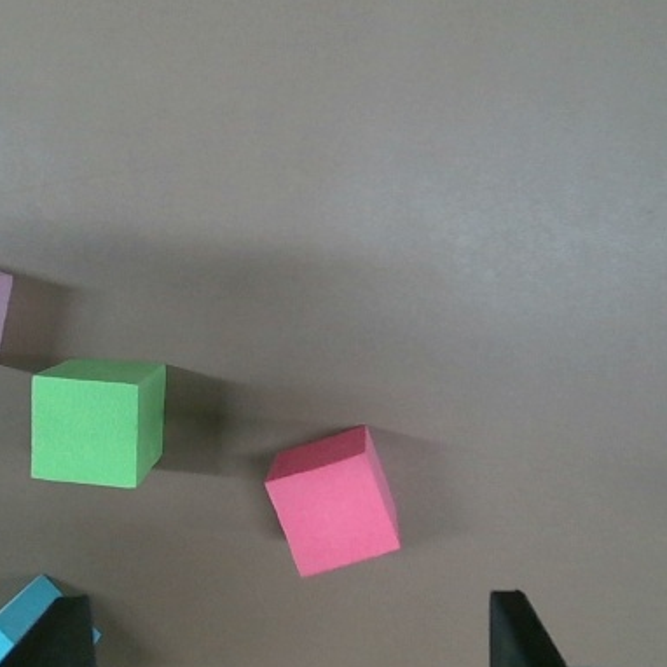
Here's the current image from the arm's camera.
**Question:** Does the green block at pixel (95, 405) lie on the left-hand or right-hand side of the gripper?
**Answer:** left

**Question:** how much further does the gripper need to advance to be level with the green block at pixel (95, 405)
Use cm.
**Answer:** 21.2

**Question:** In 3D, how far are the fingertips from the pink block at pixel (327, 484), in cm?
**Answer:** 20.5

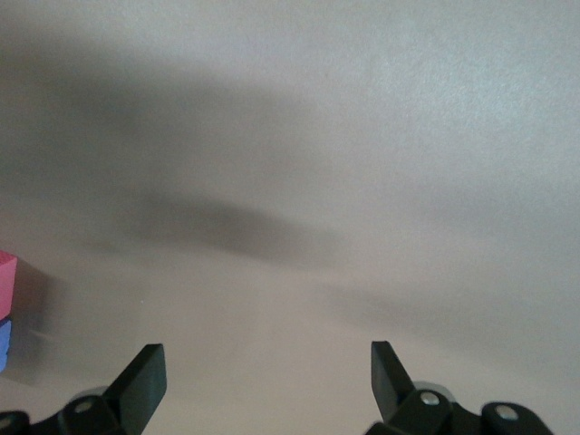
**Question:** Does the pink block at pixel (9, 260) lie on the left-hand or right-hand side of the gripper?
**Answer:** left

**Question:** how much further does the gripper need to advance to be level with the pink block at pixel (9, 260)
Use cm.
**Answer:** 11.6

